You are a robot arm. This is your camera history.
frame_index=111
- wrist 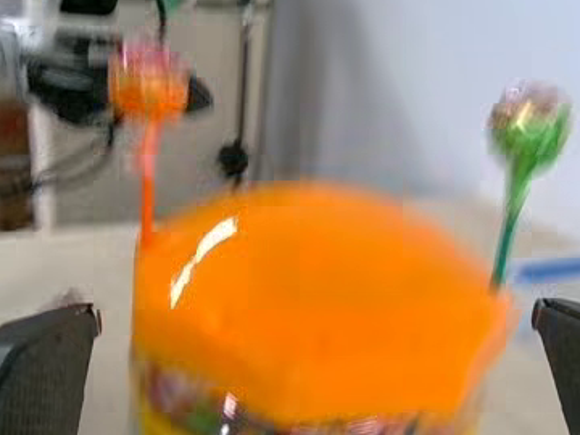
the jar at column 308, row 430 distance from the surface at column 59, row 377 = 4.4 in
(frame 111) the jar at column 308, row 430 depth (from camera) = 7.1 in
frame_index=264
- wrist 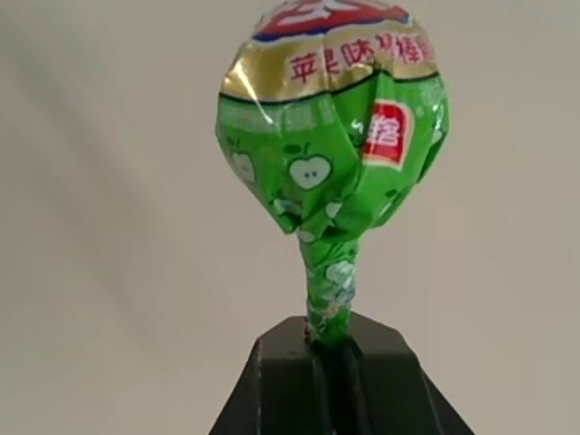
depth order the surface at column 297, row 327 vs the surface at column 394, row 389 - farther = The surface at column 297, row 327
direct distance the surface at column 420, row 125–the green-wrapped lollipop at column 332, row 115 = 0.5 in
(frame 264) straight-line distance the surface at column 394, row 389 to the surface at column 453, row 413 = 0.3 in
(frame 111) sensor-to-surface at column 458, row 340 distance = 7.2 in
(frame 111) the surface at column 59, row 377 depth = 3.3 in
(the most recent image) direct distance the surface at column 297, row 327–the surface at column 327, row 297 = 0.4 in
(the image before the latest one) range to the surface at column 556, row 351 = 3.8 in
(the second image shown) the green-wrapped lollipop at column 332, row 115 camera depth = 3.1 in
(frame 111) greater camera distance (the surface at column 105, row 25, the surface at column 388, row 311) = The surface at column 105, row 25
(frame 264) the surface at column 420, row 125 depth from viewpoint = 3.2 in
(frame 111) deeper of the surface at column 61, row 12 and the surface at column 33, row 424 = The surface at column 61, row 12
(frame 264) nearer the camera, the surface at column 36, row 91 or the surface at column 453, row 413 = The surface at column 453, row 413
